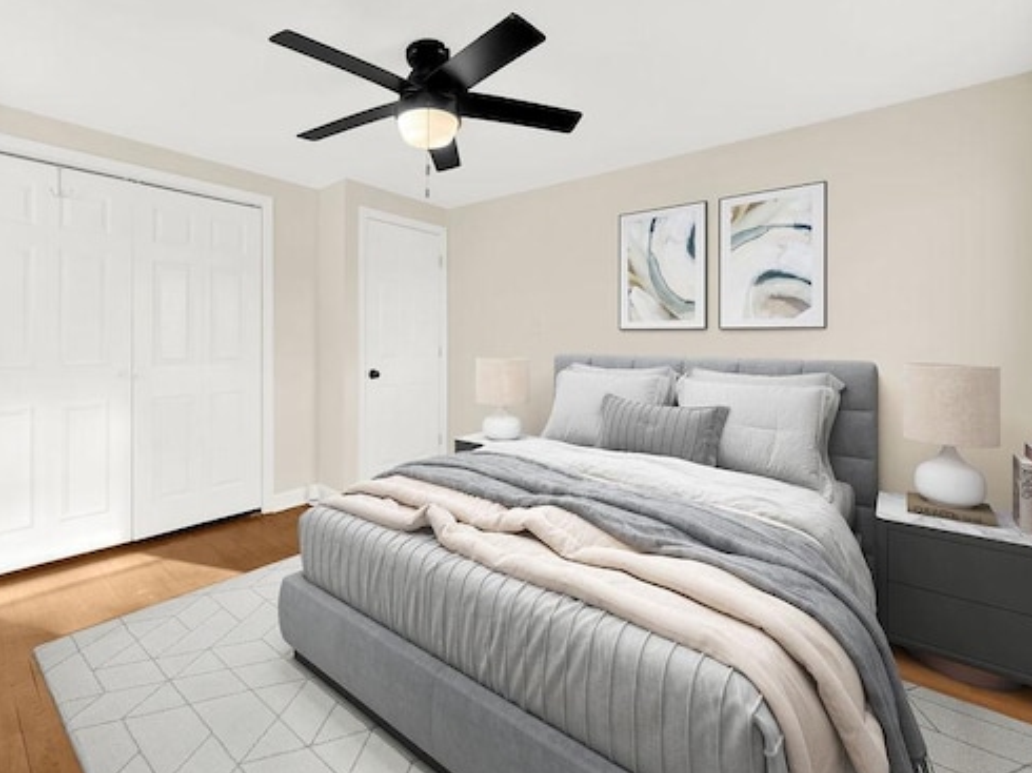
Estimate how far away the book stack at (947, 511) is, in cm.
221.8
